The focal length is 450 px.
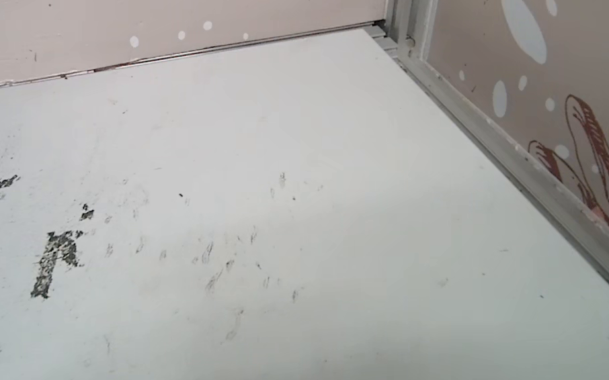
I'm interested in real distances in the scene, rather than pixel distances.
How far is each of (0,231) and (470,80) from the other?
1.359ft

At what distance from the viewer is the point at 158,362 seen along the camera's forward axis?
21.2 cm

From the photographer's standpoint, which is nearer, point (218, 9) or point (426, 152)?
point (426, 152)

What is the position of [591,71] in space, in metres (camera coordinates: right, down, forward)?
(0.187, -0.076, 0.331)

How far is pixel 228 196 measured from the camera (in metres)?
0.292

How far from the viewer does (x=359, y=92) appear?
382mm

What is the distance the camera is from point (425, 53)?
0.511 metres

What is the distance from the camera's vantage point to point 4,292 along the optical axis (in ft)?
0.761

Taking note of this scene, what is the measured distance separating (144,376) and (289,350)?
69 mm

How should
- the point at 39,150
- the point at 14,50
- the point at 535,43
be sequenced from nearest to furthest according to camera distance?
1. the point at 39,150
2. the point at 535,43
3. the point at 14,50

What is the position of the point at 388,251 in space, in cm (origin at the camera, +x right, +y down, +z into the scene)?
(4.4, 3.1, 26.6)

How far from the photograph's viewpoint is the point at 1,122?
34.5 centimetres

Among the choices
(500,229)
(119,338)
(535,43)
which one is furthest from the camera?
(535,43)

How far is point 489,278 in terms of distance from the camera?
0.842ft

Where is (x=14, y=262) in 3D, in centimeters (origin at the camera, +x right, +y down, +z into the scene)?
(-17.2, 4.0, 24.7)

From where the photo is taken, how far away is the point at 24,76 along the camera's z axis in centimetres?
42.6

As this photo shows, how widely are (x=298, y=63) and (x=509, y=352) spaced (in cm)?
27.7

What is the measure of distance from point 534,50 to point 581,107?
2.22 inches

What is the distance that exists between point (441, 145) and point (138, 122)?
0.229 m

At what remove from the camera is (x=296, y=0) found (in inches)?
18.82

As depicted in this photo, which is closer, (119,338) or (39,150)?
(119,338)

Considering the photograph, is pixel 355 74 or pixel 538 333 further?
pixel 355 74

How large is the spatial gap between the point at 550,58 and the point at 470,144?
0.093 metres
